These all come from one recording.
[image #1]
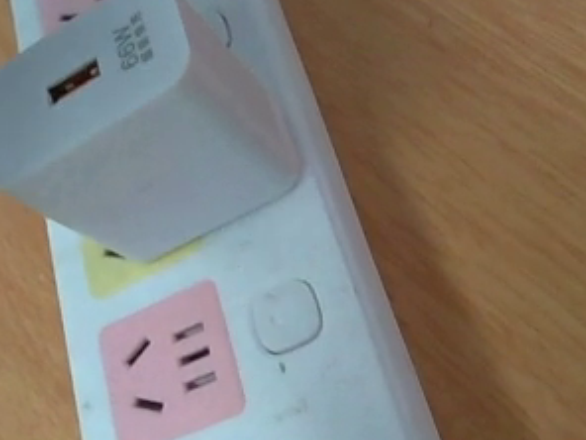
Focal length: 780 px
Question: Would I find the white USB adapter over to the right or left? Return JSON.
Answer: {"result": "left"}

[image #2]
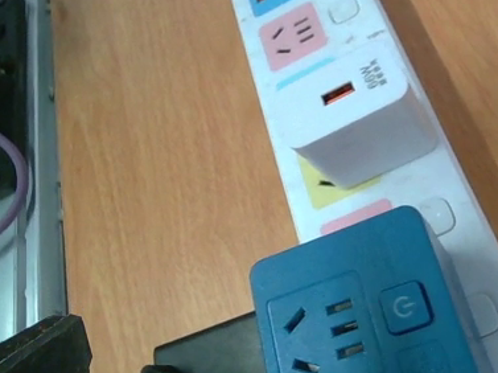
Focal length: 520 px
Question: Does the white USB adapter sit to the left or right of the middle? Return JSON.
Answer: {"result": "right"}

